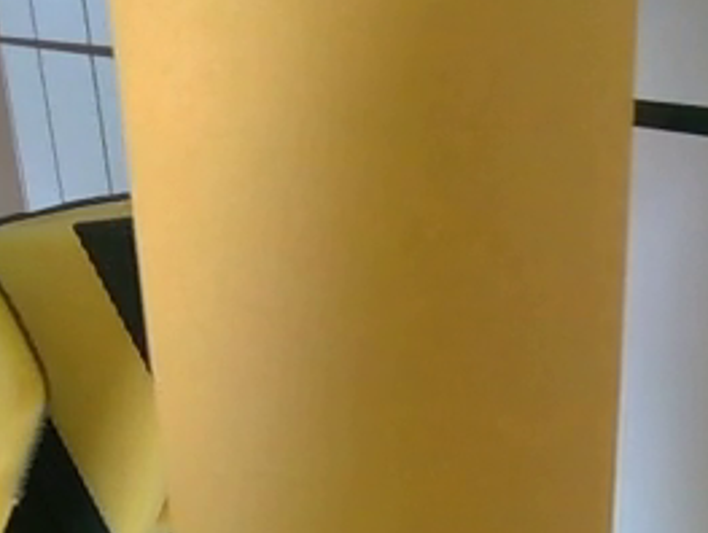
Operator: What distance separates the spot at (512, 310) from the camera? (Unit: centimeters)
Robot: 5.2 cm.
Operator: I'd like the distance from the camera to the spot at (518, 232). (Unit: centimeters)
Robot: 5.1 cm.
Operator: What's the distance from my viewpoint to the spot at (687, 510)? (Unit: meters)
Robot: 0.163 m.
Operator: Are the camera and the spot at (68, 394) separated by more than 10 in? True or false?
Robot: False.
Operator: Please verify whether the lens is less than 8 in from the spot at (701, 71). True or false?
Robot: True.
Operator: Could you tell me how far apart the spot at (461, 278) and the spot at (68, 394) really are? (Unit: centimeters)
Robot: 11.6 cm.
